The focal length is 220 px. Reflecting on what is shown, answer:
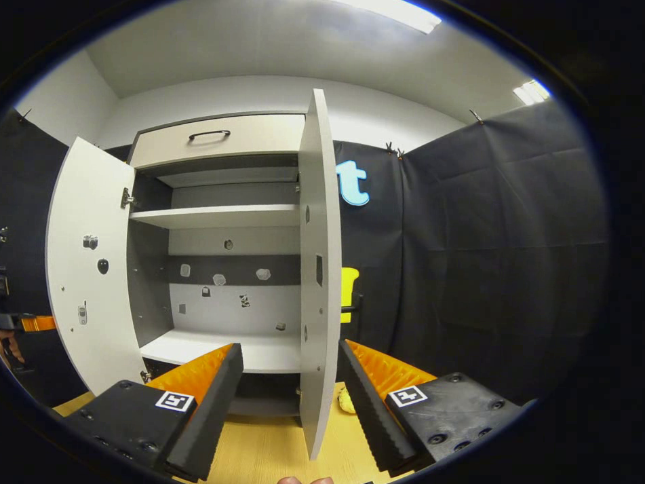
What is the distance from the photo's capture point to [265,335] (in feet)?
2.376

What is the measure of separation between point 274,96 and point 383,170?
1.138 m

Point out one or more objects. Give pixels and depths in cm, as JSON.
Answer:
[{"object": "tall white double-door shoe cabinet", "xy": [220, 269], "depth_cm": 71.2}, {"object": "dark curved handle", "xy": [209, 135], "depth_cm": 45.4}]

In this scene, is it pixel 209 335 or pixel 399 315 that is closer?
pixel 209 335

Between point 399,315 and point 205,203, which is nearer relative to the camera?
point 205,203

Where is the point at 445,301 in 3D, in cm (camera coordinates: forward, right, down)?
(86.3, 58.3, 29.7)

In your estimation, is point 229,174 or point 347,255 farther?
point 347,255

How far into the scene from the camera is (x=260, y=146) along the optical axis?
481mm

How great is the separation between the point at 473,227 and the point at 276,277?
0.873 m

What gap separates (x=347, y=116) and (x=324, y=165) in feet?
4.959

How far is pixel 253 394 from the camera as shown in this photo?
0.569 metres

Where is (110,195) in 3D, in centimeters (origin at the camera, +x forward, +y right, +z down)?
(29.5, -45.4, -12.5)

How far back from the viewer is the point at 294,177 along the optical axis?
27.59 inches

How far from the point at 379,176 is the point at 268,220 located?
2.709 ft

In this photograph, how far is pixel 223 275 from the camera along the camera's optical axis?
2.344 ft

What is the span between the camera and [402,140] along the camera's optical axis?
1.438m

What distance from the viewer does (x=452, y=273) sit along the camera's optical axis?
87.0 centimetres

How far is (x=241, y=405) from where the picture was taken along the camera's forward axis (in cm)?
49.1
